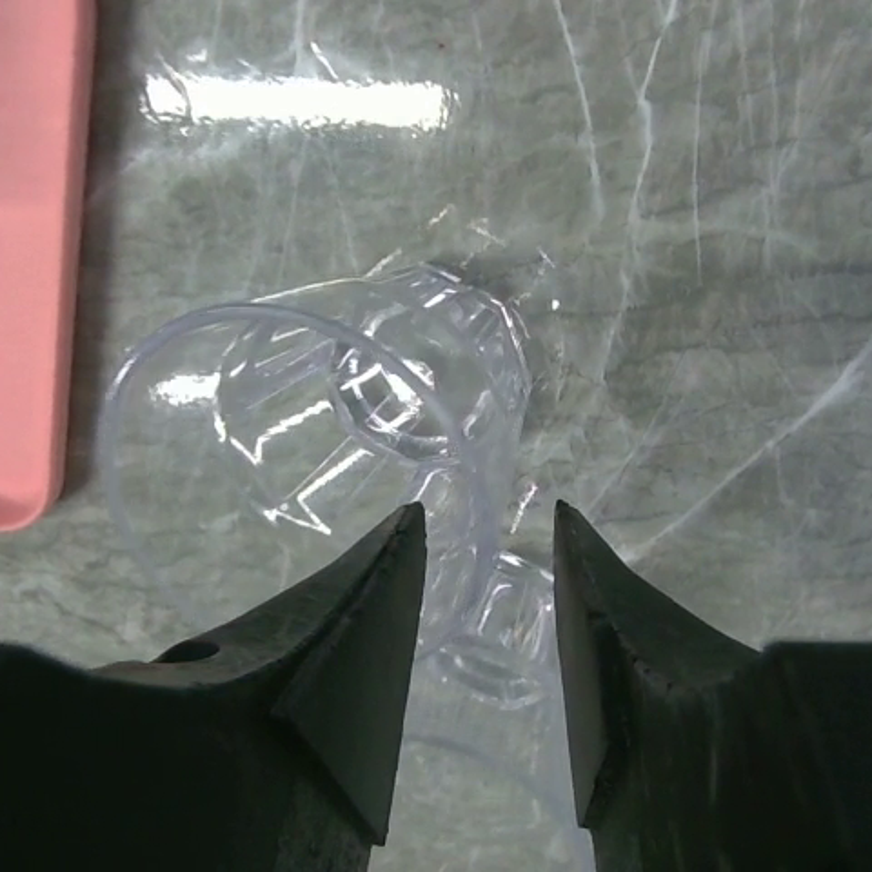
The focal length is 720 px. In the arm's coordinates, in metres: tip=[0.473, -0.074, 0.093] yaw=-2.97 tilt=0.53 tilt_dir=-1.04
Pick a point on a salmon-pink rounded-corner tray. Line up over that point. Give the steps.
Salmon-pink rounded-corner tray: at (2, 64)
Where the gripper would land: (546, 402)
Error right in the image ≈ -0.159 m
Error up in the image ≈ 0.095 m
Image right, in the arm's axes = (cos(yaw), sin(yaw)) = (cos(-2.97), sin(-2.97)) = (-0.985, -0.171)
Image up, in the arm's axes = (-sin(yaw), cos(yaw)) = (0.171, -0.985)
Move = error right · image right + error up · image up = -0.159 · (-0.985, -0.171) + 0.095 · (0.171, -0.985) = (0.173, -0.066) m
Goal = tip + move = (0.473, -0.074) + (0.173, -0.066) = (0.646, -0.140) m
Distance to move = √(0.173² + (-0.066)²) = 0.185 m
Lined up before the move (within 0.02 m)? 0.185 ≥ 0.02, so no
